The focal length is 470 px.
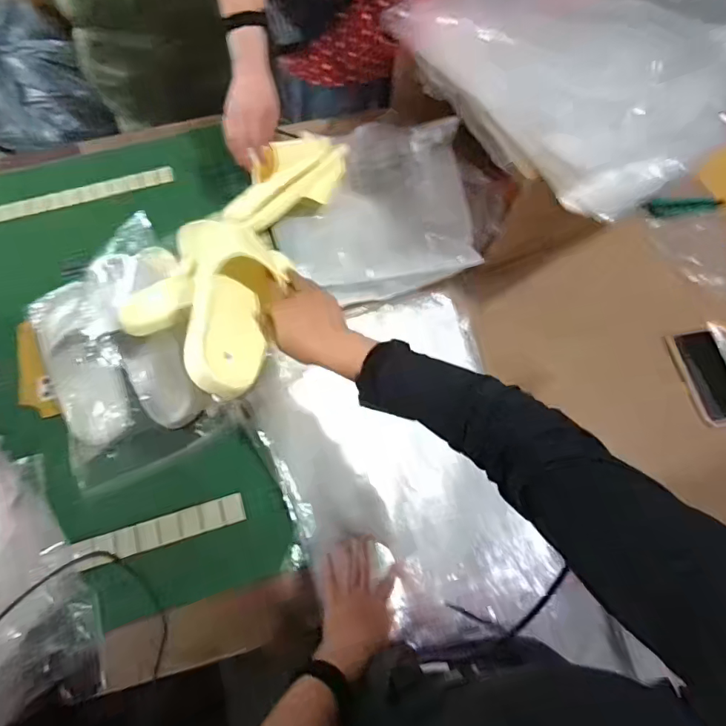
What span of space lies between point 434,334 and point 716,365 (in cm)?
46.5

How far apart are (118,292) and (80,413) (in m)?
0.186

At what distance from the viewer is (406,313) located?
2.496ft

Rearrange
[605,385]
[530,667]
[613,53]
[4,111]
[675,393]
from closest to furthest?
1. [530,667]
2. [613,53]
3. [675,393]
4. [605,385]
5. [4,111]

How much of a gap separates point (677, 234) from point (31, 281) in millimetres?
1244

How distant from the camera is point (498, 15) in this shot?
2.382ft

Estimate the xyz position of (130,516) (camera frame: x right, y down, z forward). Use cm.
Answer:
(-33.6, 22.1, 67.2)

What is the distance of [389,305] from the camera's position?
0.769 meters

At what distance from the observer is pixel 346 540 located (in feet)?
2.171

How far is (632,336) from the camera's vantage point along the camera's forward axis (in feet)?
2.675

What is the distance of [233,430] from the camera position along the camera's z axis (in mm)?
709

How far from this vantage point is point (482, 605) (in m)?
0.617

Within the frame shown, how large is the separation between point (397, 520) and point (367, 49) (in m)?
0.815

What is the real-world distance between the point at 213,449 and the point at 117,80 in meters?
1.184

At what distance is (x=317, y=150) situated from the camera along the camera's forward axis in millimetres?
809

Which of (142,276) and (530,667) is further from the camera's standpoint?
(142,276)

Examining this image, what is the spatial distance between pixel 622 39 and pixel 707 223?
389mm

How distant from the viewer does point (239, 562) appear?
0.665 meters

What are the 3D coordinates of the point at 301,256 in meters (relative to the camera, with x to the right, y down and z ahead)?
(-0.110, -0.189, 0.822)

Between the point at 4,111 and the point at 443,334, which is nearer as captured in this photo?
the point at 443,334

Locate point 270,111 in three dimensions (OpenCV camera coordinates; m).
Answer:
(-0.151, -0.407, 0.745)

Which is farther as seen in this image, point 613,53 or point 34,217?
point 34,217

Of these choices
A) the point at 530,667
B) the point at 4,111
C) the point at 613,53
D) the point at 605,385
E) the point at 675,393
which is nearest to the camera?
the point at 530,667
